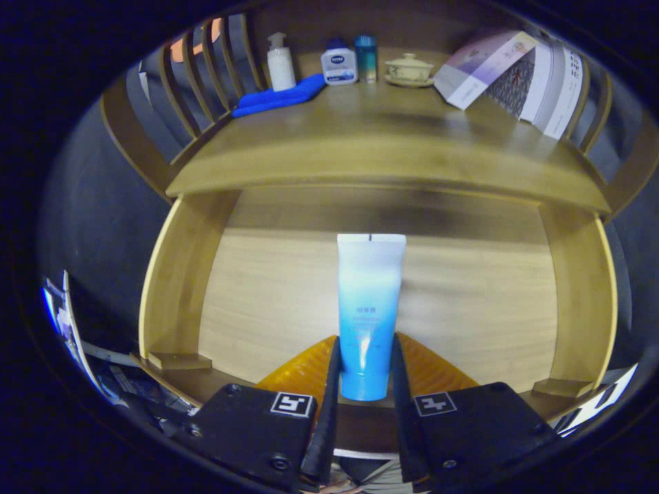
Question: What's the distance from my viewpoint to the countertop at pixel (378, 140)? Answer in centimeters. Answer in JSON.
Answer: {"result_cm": 17.6}

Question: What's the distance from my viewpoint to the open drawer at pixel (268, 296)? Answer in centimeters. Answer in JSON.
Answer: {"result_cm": 25.1}

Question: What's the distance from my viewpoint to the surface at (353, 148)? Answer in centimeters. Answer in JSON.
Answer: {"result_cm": 17.5}

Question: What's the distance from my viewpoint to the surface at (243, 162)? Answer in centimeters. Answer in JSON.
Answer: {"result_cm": 19.8}

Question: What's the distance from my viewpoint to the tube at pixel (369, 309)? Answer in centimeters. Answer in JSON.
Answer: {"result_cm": 11.3}

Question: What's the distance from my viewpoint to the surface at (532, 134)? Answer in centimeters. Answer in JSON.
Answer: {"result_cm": 15.9}

